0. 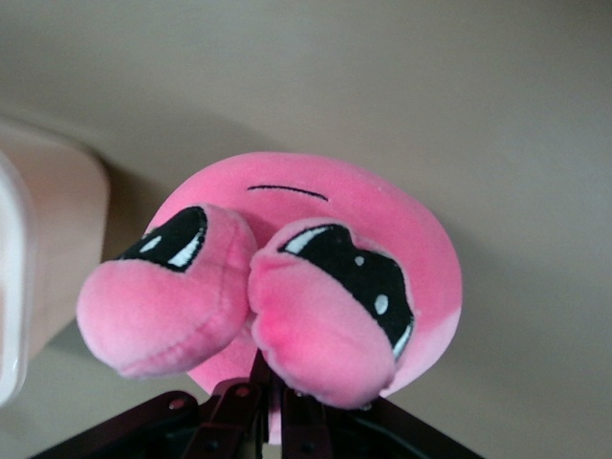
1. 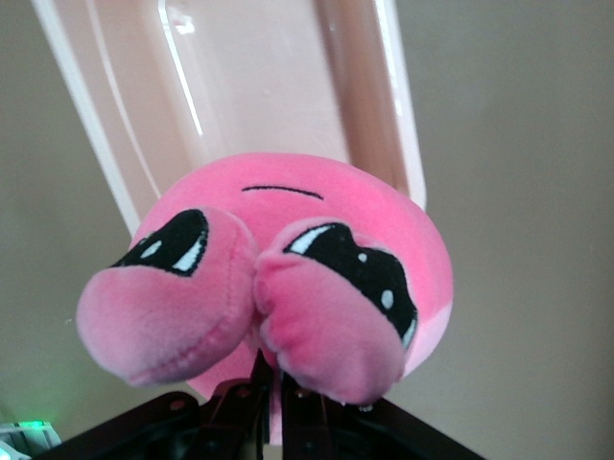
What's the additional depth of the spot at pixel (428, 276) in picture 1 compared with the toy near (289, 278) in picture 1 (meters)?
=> 0.063 m
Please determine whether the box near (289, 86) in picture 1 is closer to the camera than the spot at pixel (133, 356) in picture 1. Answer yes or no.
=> no
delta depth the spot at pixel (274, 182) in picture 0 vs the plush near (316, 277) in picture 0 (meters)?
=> 0.057 m
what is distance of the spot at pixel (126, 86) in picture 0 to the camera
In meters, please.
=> 0.349 m
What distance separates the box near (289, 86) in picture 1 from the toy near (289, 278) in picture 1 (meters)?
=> 0.329 m
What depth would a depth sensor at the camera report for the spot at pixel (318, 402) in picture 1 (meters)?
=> 0.113 m
